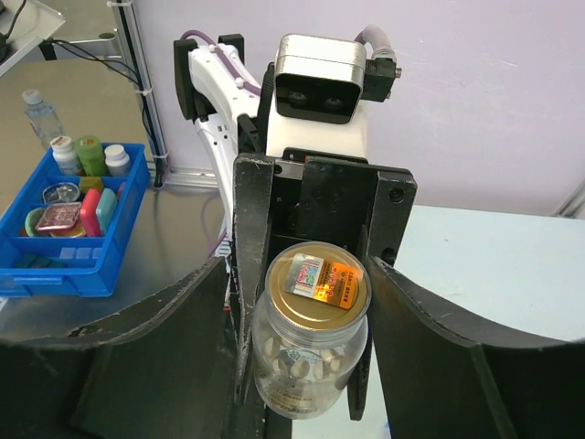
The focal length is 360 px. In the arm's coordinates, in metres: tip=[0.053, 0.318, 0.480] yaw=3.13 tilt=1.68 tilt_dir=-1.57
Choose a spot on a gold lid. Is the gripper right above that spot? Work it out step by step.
Gold lid: at (313, 315)
Spot straight below the gripper: (293, 262)
Gap right in the picture ≈ 0.007 m
Gap up in the picture ≈ -0.027 m
Picture right, in the arm's axes = (cos(yaw), sin(yaw)) = (cos(3.13), sin(3.13)) = (-1.000, 0.012)
Picture up, in the arm's axes = (-sin(yaw), cos(yaw)) = (-0.012, -1.000)
Move = gap right × picture right + gap up × picture up = 0.007 × (-1.000, 0.012) + (-0.027) × (-0.012, -1.000) = (-0.007, 0.027) m
Goal = tip + move = (0.053, 0.318) + (-0.007, 0.027) = (0.046, 0.345) m
Length of the move = √((-0.007)² + 0.027²) = 0.028 m
Lined up (within 0.02 m)? 0.028 ≥ 0.02, so no
